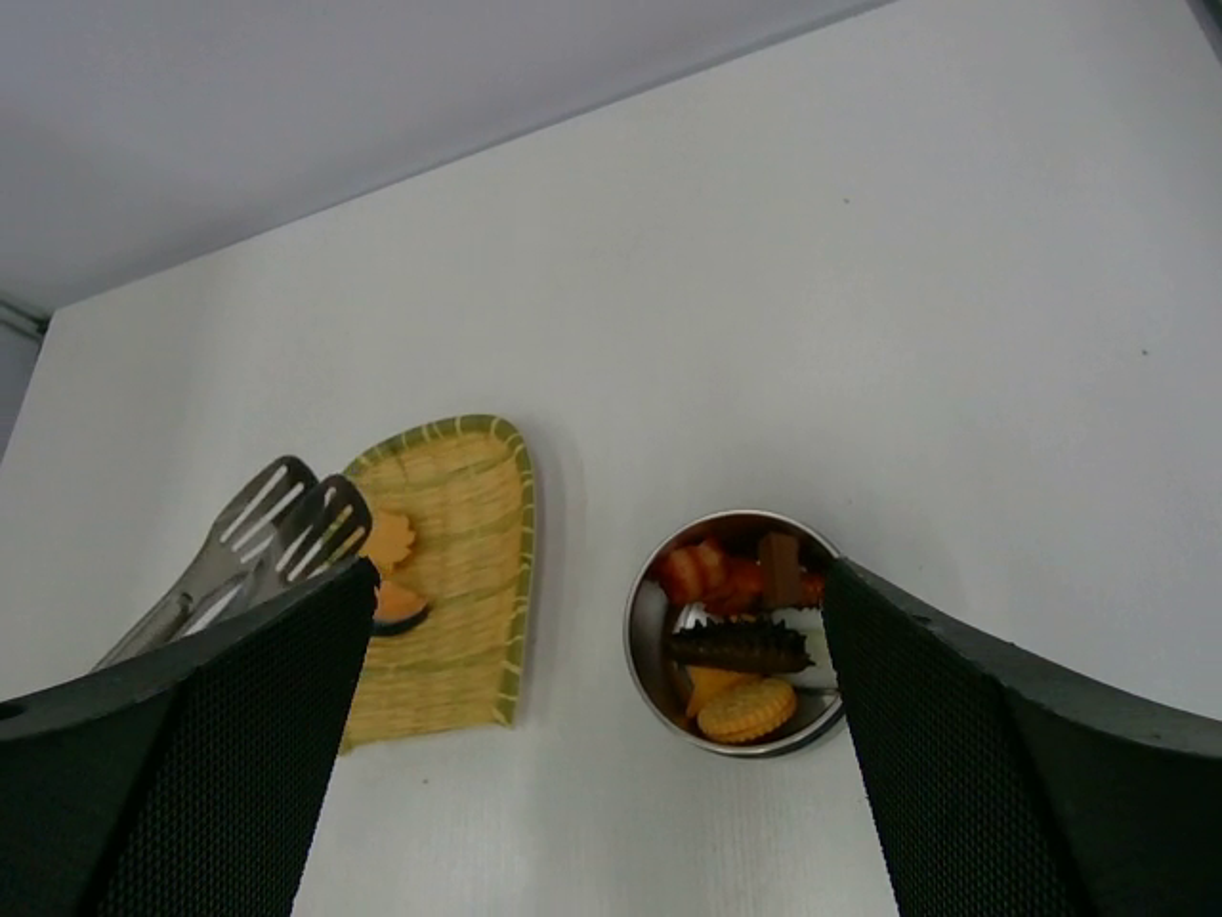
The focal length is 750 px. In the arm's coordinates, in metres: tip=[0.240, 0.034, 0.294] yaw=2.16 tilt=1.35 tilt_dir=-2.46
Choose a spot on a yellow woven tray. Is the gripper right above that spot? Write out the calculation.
Yellow woven tray: pixel (455, 476)
Where the gripper would land: (799, 721)
Error right in the picture ≈ -0.222 m
Error up in the picture ≈ 0.177 m
Picture right, in the arm's axes = (cos(yaw), sin(yaw)) = (cos(2.16), sin(2.16)) = (-0.556, 0.831)
Picture up, in the arm's axes = (-sin(yaw), cos(yaw)) = (-0.831, -0.556)
Move = error right * picture right + error up * picture up = -0.222 * (-0.556, 0.831) + 0.177 * (-0.831, -0.556) = (-0.024, -0.283) m
New position = tip + move = (0.240, 0.034) + (-0.024, -0.283) = (0.216, -0.249) m
Distance to move = sqrt((-0.024)^2 + (-0.283)^2) = 0.284 m
Lined up (within 0.02 m)? 0.284 >= 0.02, so no
